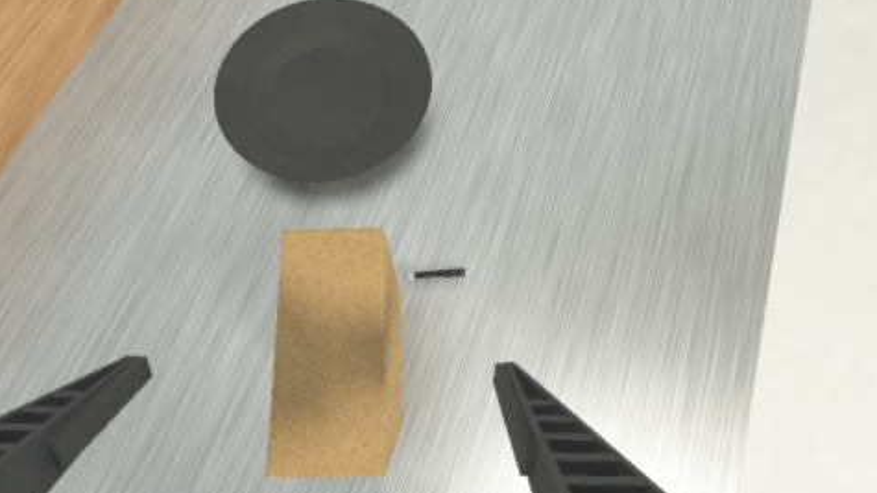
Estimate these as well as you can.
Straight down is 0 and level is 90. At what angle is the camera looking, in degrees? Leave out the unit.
19

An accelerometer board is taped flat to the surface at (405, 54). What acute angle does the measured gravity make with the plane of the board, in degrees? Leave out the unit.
75

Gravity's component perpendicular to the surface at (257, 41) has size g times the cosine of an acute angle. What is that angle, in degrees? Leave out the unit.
15

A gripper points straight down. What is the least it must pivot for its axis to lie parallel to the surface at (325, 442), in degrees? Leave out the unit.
90

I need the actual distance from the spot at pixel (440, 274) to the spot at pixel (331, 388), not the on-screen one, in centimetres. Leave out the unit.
12

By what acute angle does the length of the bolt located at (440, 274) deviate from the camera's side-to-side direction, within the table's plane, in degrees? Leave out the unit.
4

